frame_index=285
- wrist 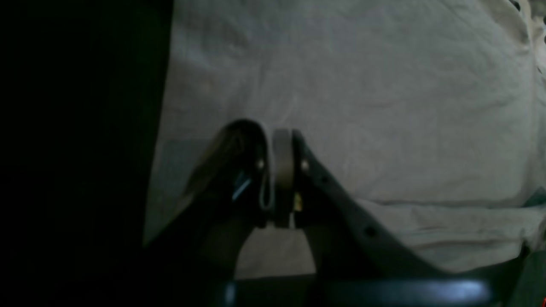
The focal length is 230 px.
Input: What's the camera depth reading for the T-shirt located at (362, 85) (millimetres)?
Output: 193
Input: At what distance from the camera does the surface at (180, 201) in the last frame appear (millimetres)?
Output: 133
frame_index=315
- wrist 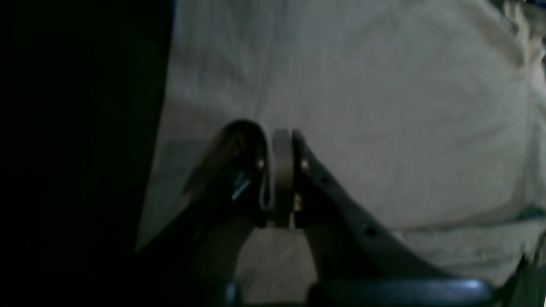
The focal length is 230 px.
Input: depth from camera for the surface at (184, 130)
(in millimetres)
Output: 140
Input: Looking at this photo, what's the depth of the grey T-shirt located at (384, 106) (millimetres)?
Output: 214
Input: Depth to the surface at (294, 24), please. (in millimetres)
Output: 177
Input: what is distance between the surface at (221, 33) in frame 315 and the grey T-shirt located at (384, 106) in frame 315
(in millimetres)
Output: 153
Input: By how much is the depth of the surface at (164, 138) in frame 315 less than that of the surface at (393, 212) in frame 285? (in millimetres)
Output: 74
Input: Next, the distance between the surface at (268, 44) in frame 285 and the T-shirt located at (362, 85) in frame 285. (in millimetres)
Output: 86
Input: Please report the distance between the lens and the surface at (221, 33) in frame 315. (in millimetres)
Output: 154
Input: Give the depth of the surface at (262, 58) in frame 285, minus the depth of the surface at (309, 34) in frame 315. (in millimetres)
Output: -25
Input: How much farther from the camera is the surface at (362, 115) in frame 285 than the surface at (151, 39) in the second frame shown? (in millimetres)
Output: 56
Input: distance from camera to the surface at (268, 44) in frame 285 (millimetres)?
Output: 159
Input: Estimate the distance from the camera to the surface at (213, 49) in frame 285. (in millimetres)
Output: 145
